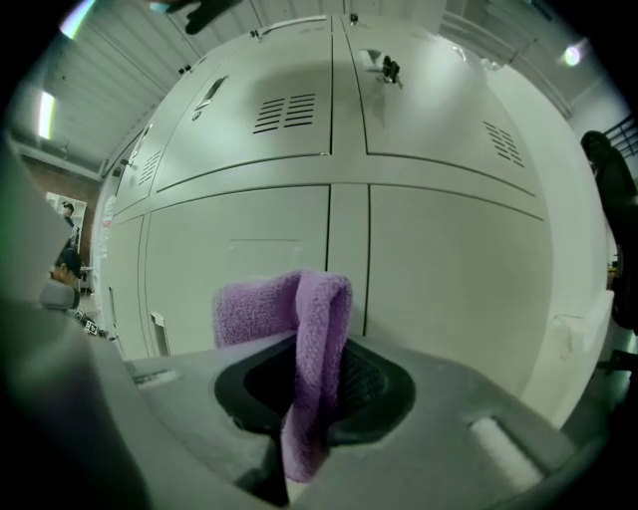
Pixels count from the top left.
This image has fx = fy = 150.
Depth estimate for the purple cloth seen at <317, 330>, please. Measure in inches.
2.8 in
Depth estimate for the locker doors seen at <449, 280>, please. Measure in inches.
3.9 in
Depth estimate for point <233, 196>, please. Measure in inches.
5.0 in
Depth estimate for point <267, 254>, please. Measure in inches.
4.7 in
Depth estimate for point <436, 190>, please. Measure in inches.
4.1 in
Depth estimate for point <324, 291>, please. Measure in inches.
3.1 in
